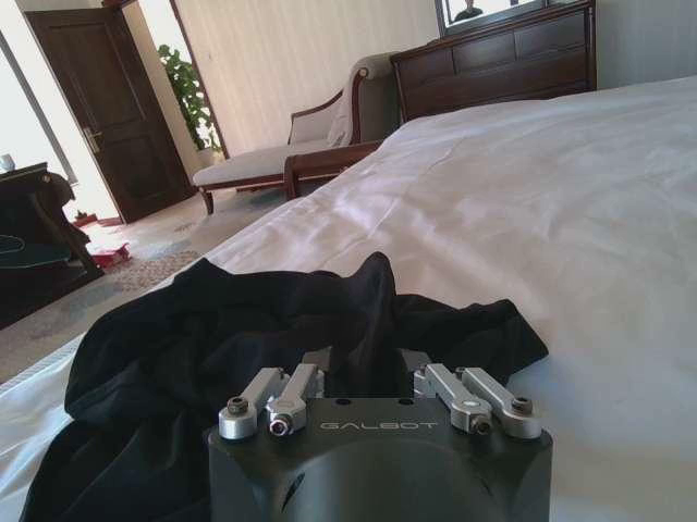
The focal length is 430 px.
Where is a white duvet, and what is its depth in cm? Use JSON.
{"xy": [555, 206], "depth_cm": 49.2}
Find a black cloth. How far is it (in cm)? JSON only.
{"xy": [163, 361], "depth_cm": 30.2}
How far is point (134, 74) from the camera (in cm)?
428.2
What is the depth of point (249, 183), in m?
3.48
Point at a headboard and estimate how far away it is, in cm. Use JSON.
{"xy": [534, 54], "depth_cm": 238.6}
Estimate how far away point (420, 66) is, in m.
2.69
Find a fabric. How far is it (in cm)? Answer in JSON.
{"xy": [267, 162], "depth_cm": 333.6}
